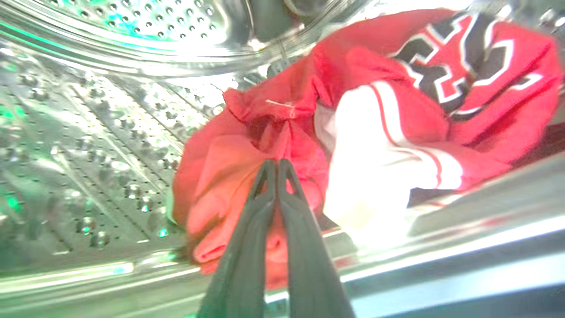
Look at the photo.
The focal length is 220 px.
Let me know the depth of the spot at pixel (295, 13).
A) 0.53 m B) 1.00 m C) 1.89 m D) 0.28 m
D

